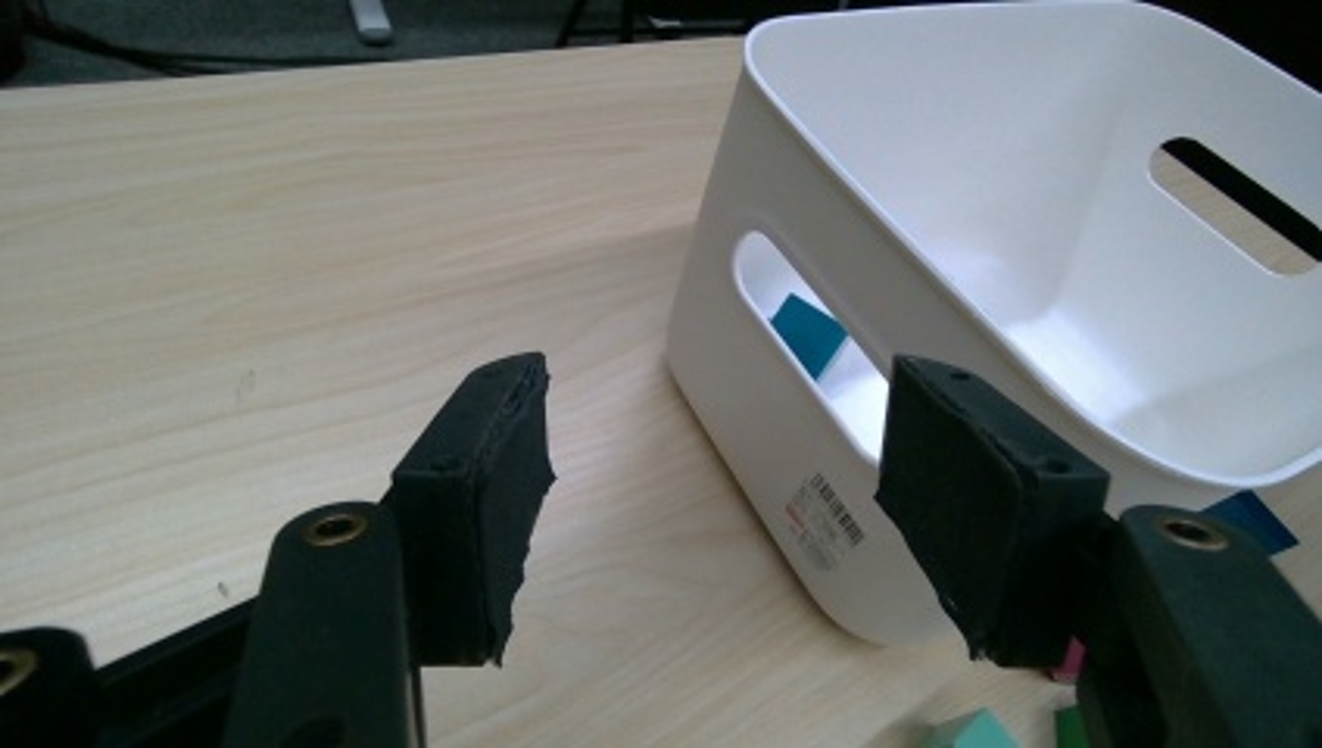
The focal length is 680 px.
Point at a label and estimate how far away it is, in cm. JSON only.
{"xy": [824, 528], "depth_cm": 22.3}
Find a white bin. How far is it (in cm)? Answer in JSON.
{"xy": [933, 194], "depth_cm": 34.6}
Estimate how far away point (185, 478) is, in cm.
23.6
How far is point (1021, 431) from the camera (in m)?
0.06
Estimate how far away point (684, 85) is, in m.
0.47
